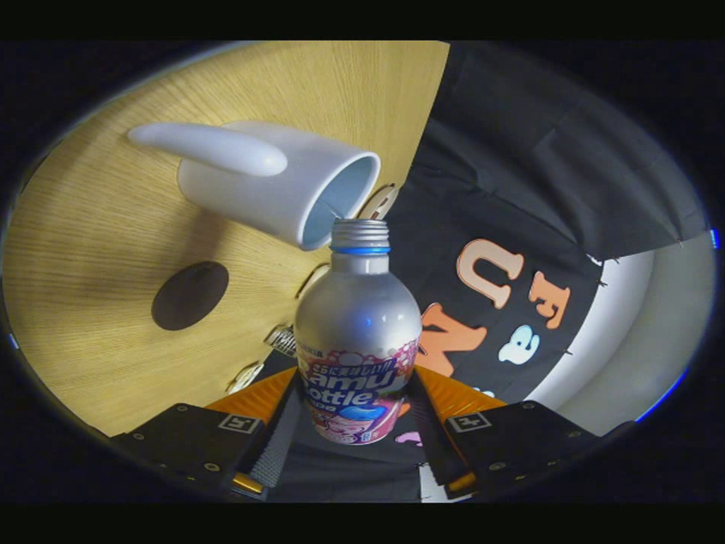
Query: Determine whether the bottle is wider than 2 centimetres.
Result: Yes
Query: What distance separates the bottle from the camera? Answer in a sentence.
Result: Looking through the camera, the bottle is about 10.1 centimetres away.
